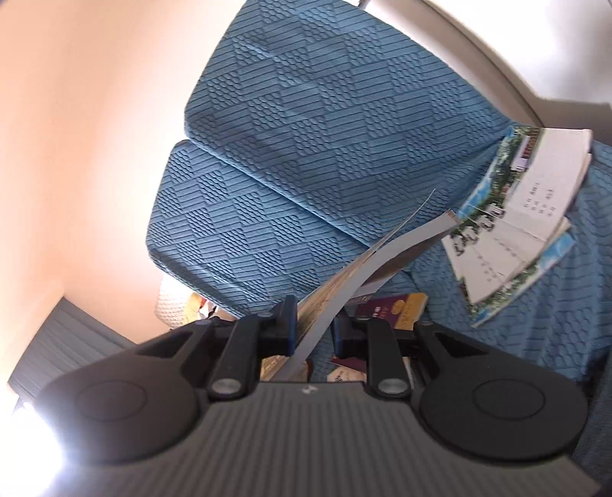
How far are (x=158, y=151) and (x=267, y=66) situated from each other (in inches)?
59.17

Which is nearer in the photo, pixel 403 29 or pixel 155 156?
pixel 403 29

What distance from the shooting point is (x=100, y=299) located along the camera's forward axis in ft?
7.748

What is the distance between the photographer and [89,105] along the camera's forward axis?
1.411 meters

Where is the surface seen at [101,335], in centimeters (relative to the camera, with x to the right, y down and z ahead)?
(-240.8, 112.3, 245.8)

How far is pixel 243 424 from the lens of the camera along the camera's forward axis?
45 mm

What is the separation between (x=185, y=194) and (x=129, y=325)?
9.232 feet

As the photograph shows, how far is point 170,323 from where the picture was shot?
2.248 meters

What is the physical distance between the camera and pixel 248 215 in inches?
21.03

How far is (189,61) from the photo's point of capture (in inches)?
50.49

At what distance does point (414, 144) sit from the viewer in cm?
42.7

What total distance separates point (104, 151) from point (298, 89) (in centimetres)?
193.0

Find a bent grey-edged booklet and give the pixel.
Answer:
[367,260]

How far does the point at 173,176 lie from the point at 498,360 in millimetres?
587

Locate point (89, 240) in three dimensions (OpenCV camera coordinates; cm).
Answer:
(-201.3, 2.9, 200.2)

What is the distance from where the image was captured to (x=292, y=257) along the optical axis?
56.6 cm

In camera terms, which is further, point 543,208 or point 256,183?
point 256,183

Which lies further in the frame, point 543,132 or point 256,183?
point 256,183
